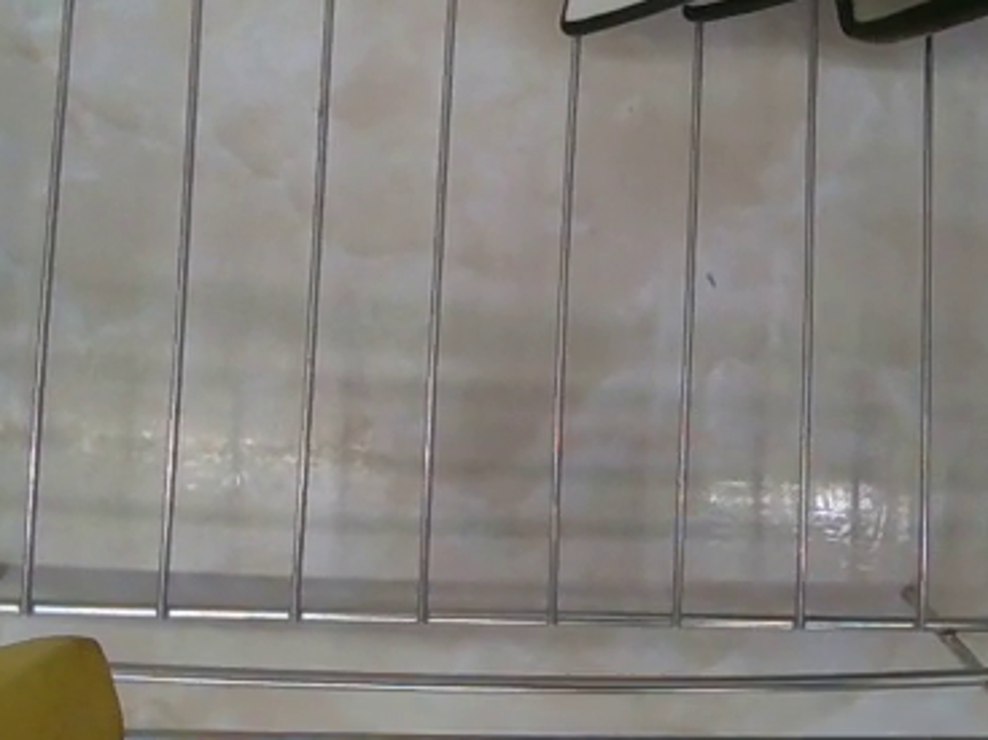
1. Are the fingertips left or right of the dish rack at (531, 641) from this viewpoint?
right
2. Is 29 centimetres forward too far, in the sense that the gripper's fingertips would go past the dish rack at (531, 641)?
yep
